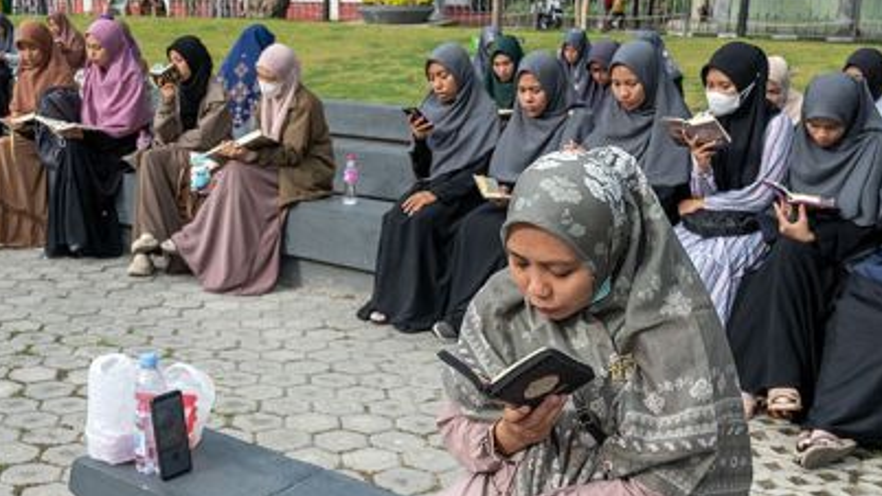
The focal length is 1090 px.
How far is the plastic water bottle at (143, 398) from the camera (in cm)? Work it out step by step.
Edge pixels: (156, 353), (142, 472)
Real span parallel to the image plane ~ 34.6 cm
Apparent span = sqrt((156 - 142)**2 + (472 - 353)**2) = 120 px
Depth = focal length * real span / apparent span = 1090 * 34.6 / 120 = 314.3 cm
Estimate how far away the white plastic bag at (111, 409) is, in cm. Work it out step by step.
Edge pixels: (111, 352), (111, 465)
Real span parallel to the image plane ~ 33.0 cm
Apparent span = 465 - 352 = 113 px
Depth = focal length * real span / apparent span = 1090 * 33.0 / 113 = 318.3 cm
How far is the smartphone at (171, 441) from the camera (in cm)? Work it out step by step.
Edge pixels: (166, 391), (178, 478)
Real span parallel to the image plane ~ 25.4 cm
Apparent span = sqrt((178 - 166)**2 + (478 - 391)**2) = 88 px
Depth = focal length * real span / apparent span = 1090 * 25.4 / 88 = 314.6 cm
